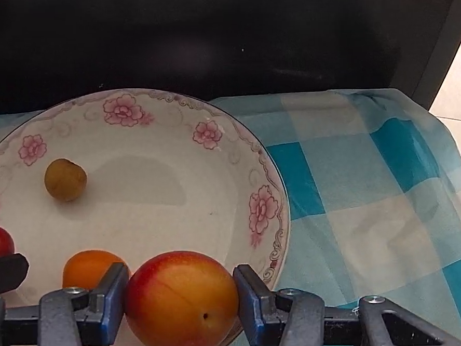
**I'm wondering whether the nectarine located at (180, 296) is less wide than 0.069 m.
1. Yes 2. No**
1

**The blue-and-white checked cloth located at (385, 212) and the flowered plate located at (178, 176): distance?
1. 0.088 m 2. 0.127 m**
2

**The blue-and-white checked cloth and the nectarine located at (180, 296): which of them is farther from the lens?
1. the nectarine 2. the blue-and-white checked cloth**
2

